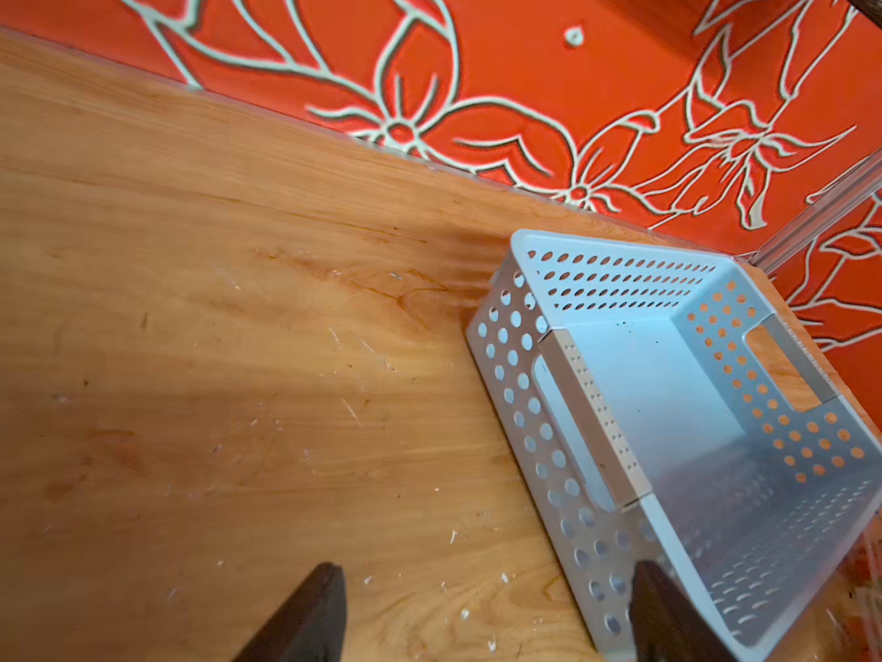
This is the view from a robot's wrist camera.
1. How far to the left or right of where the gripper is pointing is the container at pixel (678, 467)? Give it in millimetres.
143 mm right or so.
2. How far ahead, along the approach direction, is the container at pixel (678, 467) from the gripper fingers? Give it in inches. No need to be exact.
7 in.
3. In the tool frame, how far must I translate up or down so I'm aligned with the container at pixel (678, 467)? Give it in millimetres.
It's 145 mm down.
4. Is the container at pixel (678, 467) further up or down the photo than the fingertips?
The container at pixel (678, 467) is further up in the photo.
